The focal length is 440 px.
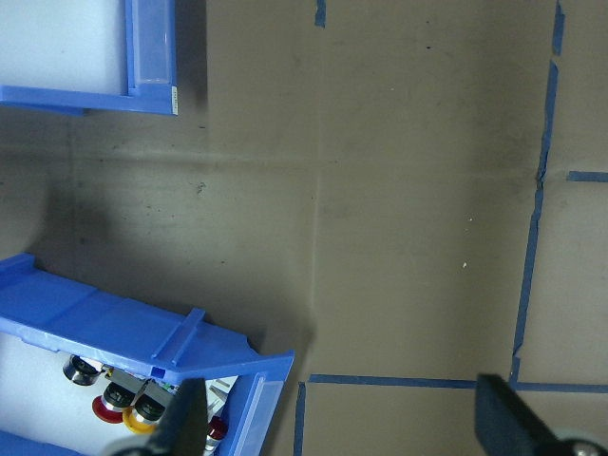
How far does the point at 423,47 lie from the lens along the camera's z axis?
1.386ft

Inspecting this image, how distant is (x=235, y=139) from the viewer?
438 mm

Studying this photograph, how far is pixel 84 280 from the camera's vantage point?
1.527 feet

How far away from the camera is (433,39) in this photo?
1.382 feet

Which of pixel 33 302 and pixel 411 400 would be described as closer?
pixel 33 302

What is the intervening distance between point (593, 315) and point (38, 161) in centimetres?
60.5

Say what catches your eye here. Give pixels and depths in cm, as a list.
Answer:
- button box [124,323]: 40.9 cm

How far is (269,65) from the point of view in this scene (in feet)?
1.40

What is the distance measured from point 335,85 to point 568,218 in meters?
0.28

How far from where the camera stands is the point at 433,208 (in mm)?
451

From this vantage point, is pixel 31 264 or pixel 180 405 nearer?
pixel 180 405

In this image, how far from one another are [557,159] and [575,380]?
249 millimetres

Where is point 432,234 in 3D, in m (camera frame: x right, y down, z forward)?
(0.130, 0.007, 0.457)

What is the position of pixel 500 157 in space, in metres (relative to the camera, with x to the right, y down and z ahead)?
(0.194, -0.071, 0.442)

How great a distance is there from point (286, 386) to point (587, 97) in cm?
43.1

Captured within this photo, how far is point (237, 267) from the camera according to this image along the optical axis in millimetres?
463

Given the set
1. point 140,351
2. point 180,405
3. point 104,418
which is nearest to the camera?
point 180,405

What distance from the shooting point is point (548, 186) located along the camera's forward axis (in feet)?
1.47
